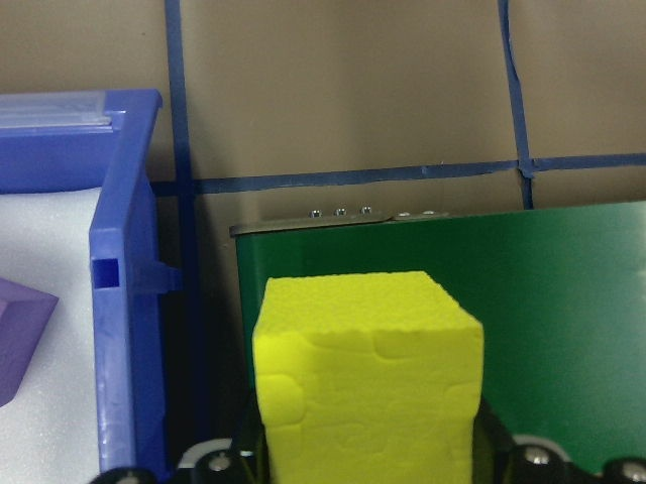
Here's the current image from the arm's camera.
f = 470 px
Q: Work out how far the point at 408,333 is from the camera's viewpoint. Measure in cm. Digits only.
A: 12.9
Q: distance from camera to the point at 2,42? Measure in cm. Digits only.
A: 29.7
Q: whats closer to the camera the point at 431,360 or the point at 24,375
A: point at 431,360
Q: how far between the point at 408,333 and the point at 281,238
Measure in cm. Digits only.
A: 12.6
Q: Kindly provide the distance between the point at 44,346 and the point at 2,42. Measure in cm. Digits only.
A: 19.7
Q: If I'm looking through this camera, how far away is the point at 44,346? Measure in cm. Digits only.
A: 25.7
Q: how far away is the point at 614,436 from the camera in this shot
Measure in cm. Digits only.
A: 26.0
